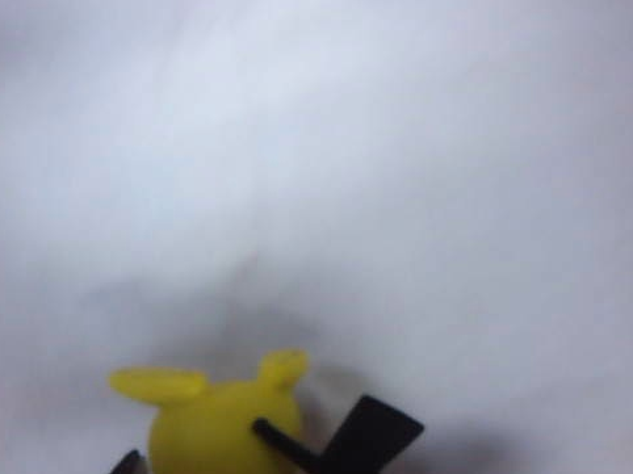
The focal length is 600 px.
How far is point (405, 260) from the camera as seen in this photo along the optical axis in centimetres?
11.9

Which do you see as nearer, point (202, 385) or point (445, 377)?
point (202, 385)

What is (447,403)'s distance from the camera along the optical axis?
0.385 ft

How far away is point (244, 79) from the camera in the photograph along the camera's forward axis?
0.398 feet

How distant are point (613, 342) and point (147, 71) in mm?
107

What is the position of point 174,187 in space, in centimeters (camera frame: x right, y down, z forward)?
(-2.9, -1.0, 12.1)

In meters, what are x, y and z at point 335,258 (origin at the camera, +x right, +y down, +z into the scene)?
(0.004, 0.004, 0.119)

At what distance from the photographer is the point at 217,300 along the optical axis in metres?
0.12

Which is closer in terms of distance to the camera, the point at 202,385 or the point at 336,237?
the point at 202,385

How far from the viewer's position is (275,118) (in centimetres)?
12.1

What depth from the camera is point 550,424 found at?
11.7cm

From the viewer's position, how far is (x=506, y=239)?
0.12 metres

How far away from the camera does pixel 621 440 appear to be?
0.12 m

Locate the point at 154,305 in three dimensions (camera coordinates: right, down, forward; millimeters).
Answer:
(-32, 14, 119)

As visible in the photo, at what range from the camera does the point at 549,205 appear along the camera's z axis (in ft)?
0.39

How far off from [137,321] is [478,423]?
0.07 metres

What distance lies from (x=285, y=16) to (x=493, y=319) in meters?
0.07

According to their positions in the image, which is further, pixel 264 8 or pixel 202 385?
pixel 264 8

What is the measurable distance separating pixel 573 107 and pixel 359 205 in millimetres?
47

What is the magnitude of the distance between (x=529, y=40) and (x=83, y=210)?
96 mm

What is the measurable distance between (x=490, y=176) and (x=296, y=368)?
2.17 inches
